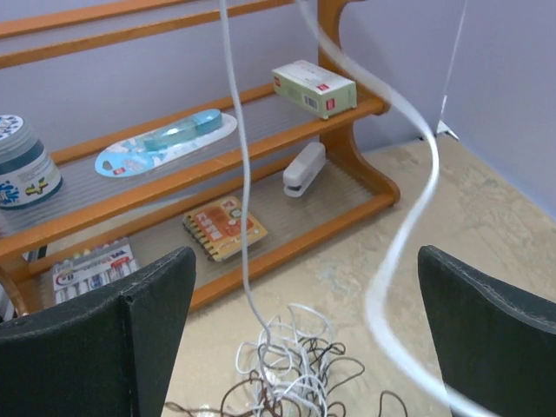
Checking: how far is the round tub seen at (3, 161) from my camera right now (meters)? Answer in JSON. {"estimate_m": 0.359}
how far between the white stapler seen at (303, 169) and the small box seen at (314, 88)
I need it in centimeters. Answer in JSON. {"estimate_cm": 14.2}
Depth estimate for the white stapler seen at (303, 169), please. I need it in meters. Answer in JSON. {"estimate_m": 0.565}
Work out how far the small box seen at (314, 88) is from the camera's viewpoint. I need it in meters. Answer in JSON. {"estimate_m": 0.453}
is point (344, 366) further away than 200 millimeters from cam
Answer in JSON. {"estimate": true}
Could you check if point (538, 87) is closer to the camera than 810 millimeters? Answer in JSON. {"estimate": true}
